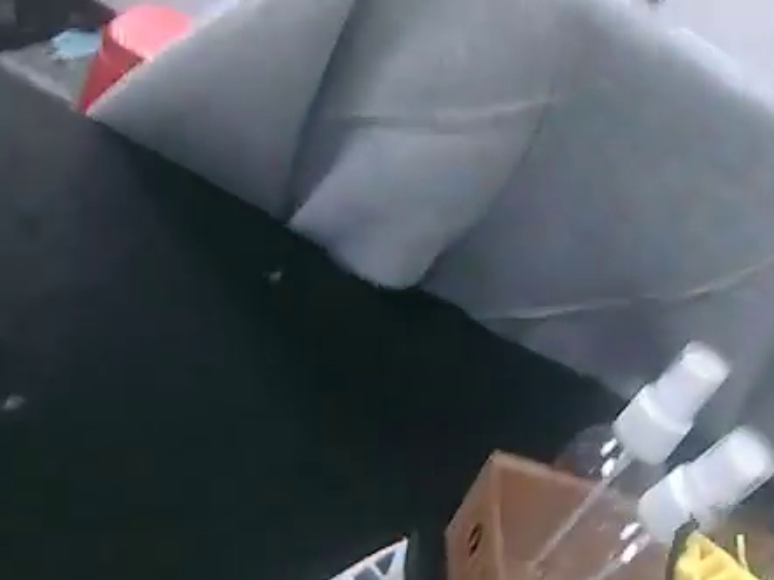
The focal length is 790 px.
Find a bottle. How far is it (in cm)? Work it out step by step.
Pixel: (652, 424)
Edges: (593, 428), (637, 478)
Apparent span = sqrt((637 - 593)^2 + (478 - 428)^2) = 67 px
Physical span ≈ 2.5 cm
Distance from the camera = focal length * physical span / apparent span = 790 * 2.5 / 67 = 29.5 cm
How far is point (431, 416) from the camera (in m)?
0.42
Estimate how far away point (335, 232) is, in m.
0.44
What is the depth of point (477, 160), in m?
0.41
